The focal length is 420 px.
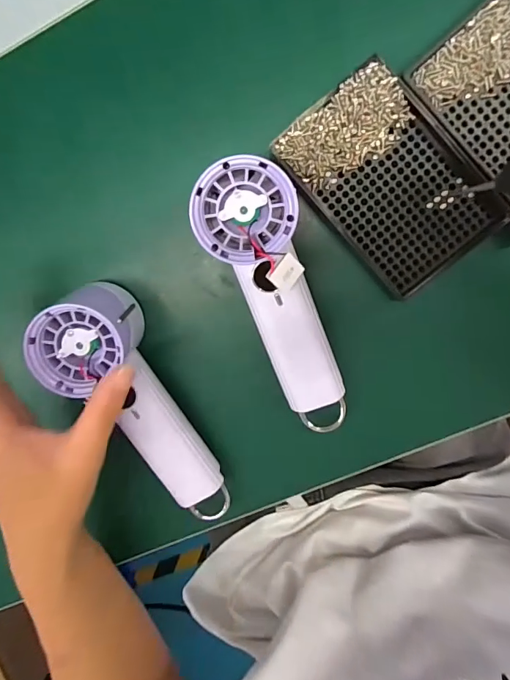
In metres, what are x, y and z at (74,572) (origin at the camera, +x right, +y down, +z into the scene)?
(-0.117, 0.145, 0.282)

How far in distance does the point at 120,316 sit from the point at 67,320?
34 mm

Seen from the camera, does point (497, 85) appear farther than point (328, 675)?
No

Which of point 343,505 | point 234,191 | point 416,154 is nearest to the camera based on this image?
point 234,191

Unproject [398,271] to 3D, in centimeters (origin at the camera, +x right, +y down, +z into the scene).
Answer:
(9.8, -5.0, 29.0)

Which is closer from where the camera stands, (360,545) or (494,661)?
(494,661)

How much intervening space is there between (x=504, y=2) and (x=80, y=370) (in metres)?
0.351

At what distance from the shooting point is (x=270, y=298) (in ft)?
0.891

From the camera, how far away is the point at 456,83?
25.5 centimetres

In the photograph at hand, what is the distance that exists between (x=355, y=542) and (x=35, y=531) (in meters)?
0.277

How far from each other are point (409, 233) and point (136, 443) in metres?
0.239

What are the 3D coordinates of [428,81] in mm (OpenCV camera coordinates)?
(110, -167, 255)

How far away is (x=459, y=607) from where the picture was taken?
318mm

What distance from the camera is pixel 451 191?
275 millimetres

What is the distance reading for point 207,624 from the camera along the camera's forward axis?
1.591 feet

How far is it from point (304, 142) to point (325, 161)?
0.019 m

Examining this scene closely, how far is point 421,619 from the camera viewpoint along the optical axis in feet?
1.078

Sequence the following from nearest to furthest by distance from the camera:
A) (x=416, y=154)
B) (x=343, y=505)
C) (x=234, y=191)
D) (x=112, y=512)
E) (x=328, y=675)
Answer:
(x=234, y=191)
(x=416, y=154)
(x=328, y=675)
(x=112, y=512)
(x=343, y=505)

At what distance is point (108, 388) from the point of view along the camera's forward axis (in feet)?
0.810

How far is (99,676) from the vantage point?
32.8 centimetres

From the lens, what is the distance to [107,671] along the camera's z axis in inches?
13.03

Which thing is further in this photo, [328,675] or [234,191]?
[328,675]

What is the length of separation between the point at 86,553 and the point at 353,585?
0.216 m
